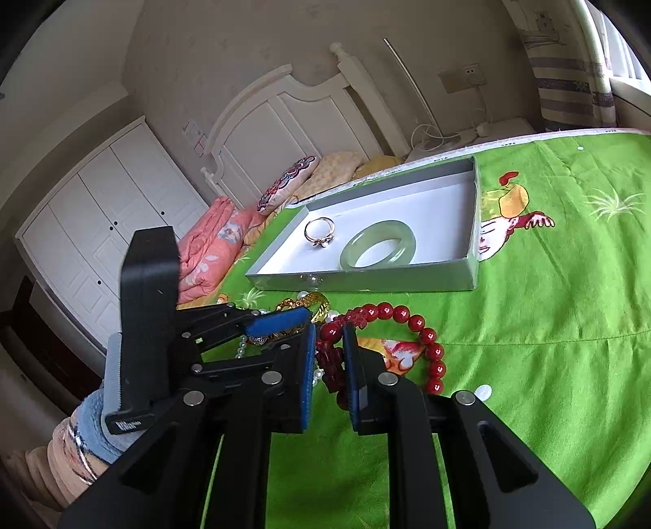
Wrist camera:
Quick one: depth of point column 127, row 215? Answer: Roughly 1.68 metres.
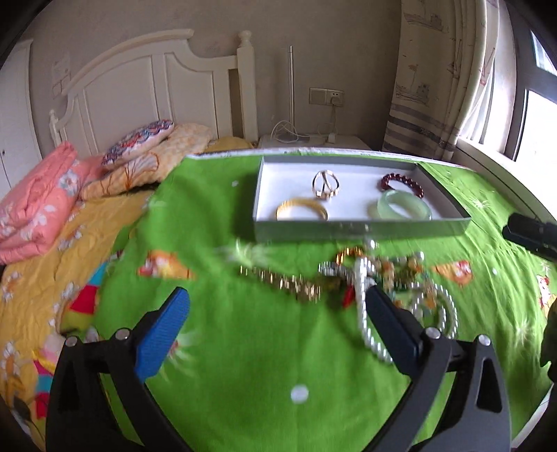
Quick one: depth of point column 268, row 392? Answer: Roughly 0.12 metres.
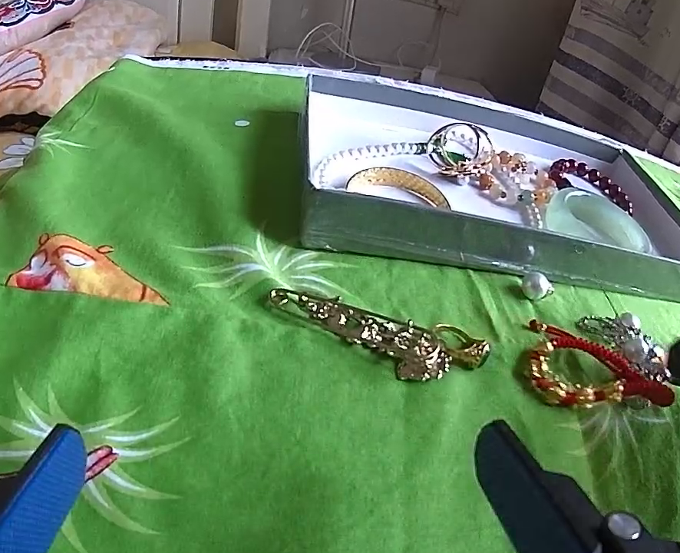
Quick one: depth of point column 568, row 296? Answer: Roughly 0.24 metres.
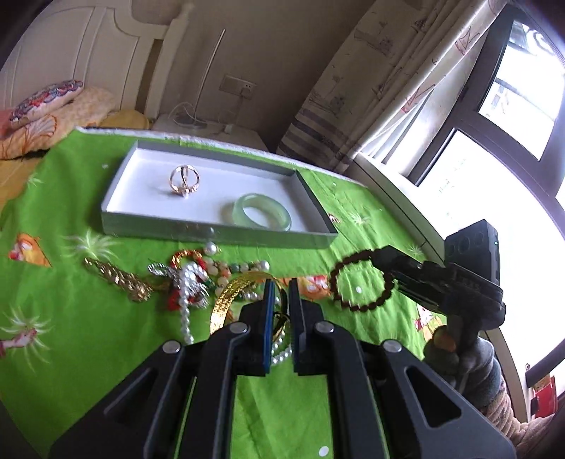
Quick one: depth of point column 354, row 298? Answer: Roughly 0.26 metres.
